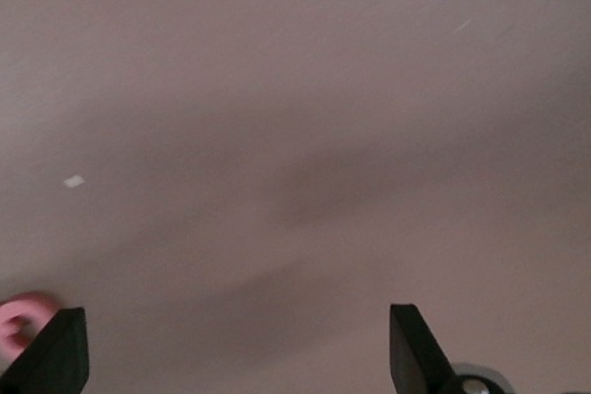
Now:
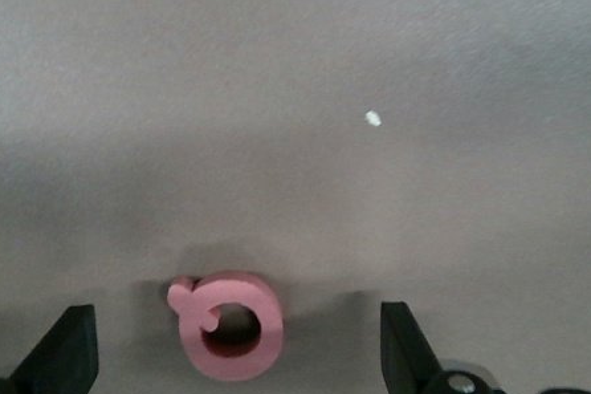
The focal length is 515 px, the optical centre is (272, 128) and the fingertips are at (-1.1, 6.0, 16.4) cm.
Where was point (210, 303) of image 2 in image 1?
[3, 317]
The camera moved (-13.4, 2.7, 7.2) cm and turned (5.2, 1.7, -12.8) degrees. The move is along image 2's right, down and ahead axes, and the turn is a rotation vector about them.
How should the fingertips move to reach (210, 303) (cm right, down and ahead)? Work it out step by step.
Match in image 1: (3, 317)
Lens distortion: small
Without the rotation = (3, 317) rotated by (-5.2, -1.7, 12.8) degrees = (-69, 305)
Parallax in x = -69 - 210 = -279 px
Pixels from centre = -69 - 272 = -341 px
Depth = (focal length × move right - pixels from centre × move ahead) / parallax = (515 × (-13.4) - (-341) × 7.2) / (-279) = (-6901 - (-2455.2)) / (-279) = -4445.8 / (-279) = 15.9 cm
Right of the camera = (x - centre x) × depth / focal length = (210 - 272) × 15.9 / 515 = -1.9 cm
Down from the camera = (y - centre y) × depth / focal length = (303 - 128) × 15.9 / 515 = 5.4 cm
Offset = (right, down, depth) - fingertips = (-1.9, 5.4, 15.9) - (-1.1, 6.0, 16.4) = (-0.8, -0.6, -0.5) cm
If I closed now, would that point be between the fingertips? yes
